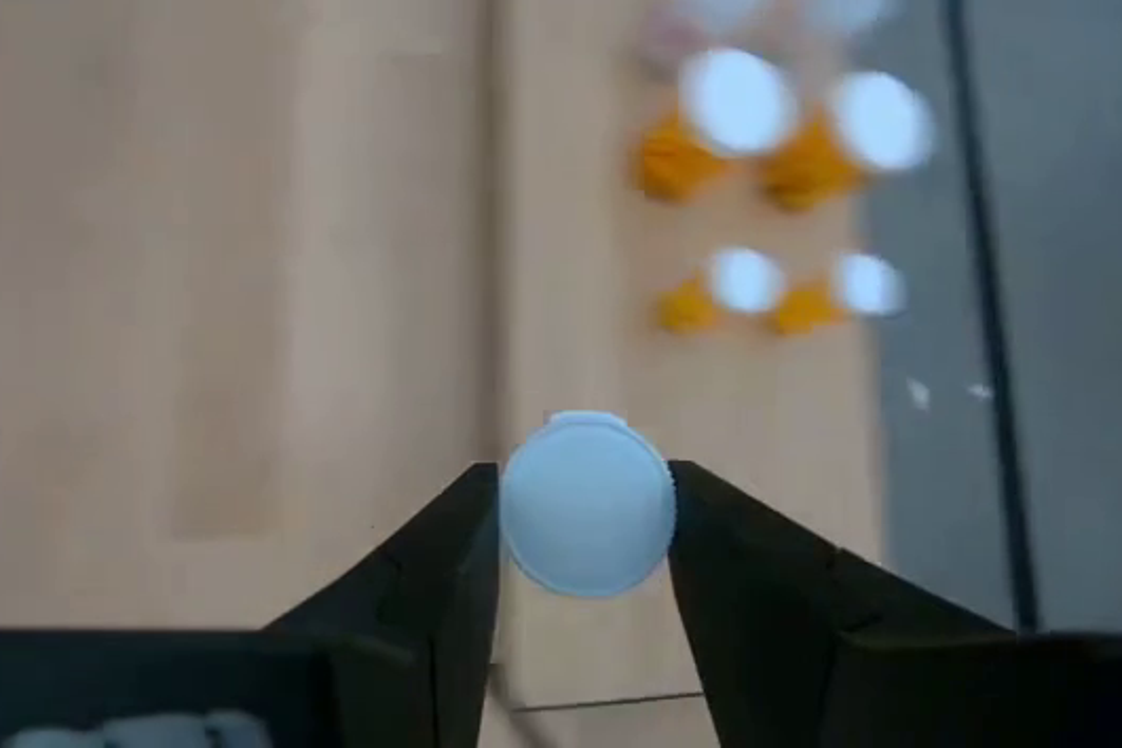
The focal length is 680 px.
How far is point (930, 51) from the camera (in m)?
1.613
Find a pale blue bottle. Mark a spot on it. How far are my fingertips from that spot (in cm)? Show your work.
Where the fingertips would meet: at (577, 486), depth ≈ 10.9 cm
Pale blue bottle: at (588, 506), depth ≈ 9.8 cm
Forward = object depth − fingertip depth = 9.8 − 10.9 = -1.1 cm
Right of the fingertips ≈ 0.1 cm
Down from the fingertips ≈ 0.1 cm
Distance = √(forward² + right² + down²) = √((-1.1)² + 0.1² + 0.1²) = 1.1 cm
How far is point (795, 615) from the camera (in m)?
0.064
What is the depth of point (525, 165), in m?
0.322
